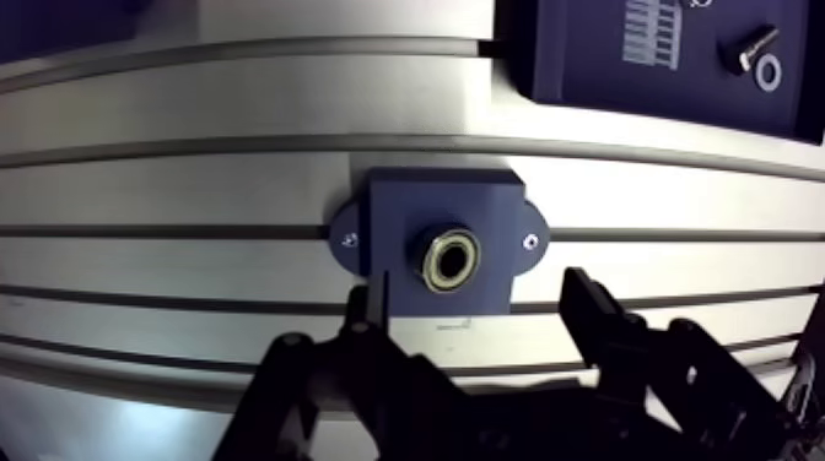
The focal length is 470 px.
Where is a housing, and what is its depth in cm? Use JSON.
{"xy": [405, 209], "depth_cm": 22.5}
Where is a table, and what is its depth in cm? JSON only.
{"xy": [184, 184], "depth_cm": 24.3}
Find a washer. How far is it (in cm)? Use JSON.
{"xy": [767, 75], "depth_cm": 20.9}
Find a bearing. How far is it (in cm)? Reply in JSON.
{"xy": [451, 262], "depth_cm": 23.1}
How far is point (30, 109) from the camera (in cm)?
21.9
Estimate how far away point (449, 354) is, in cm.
29.3
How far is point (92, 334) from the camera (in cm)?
28.7
